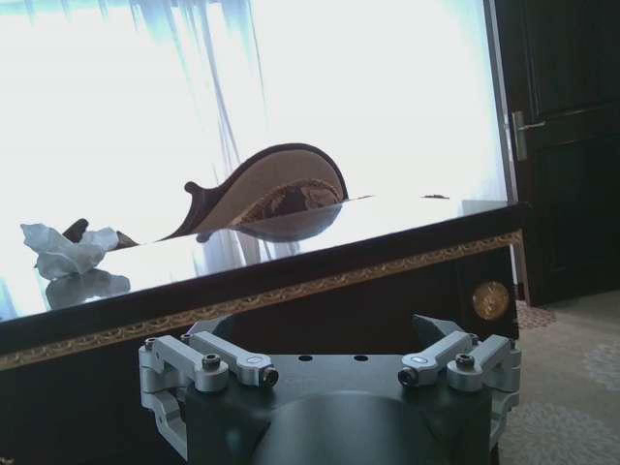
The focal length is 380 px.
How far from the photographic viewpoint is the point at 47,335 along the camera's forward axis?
0.319 meters

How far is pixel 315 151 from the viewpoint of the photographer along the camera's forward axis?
198.9cm

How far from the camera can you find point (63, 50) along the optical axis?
2.228 metres

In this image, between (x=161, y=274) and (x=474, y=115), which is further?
(x=474, y=115)

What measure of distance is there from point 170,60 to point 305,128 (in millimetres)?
950

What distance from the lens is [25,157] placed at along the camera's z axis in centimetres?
224.5

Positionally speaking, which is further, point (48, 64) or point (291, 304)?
point (48, 64)

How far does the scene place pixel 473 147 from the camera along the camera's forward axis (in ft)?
6.912

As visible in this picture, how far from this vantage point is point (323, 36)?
253.1 cm

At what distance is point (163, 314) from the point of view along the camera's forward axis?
1.102 ft

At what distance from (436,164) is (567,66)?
112.0 cm

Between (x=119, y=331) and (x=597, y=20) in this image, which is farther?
(x=597, y=20)

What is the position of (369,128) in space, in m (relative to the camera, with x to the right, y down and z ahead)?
(0.456, -0.755, 2.654)

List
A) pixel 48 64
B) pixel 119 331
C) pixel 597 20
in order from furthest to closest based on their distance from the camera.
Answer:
pixel 48 64
pixel 597 20
pixel 119 331

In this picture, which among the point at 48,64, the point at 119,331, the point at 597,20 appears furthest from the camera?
the point at 48,64

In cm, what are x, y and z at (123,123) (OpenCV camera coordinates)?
(-112.3, -69.8, 233.6)

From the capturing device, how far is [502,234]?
0.402 meters

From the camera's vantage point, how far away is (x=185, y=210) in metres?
2.439

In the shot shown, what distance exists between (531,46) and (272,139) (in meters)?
1.510

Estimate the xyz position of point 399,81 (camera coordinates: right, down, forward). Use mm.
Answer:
(673, -1091, 2665)

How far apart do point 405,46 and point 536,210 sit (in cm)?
153.3

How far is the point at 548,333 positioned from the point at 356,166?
153.7 cm

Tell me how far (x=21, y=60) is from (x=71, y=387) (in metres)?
2.627
